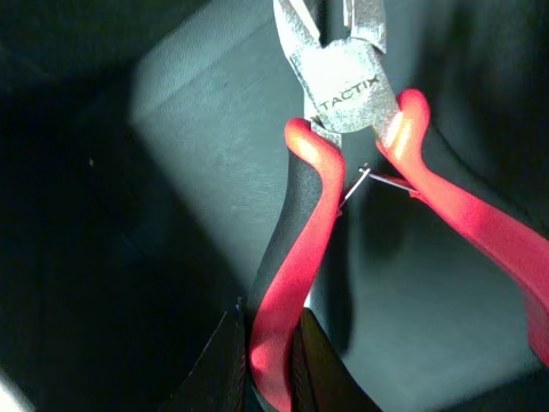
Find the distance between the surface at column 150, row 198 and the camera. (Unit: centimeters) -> 15.3 cm
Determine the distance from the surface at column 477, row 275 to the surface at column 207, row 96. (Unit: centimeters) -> 12.7 cm
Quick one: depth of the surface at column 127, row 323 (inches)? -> 5.2 in
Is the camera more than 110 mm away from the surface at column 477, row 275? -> yes
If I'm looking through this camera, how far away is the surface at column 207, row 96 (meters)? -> 0.141 m
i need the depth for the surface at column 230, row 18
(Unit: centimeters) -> 13.4 cm
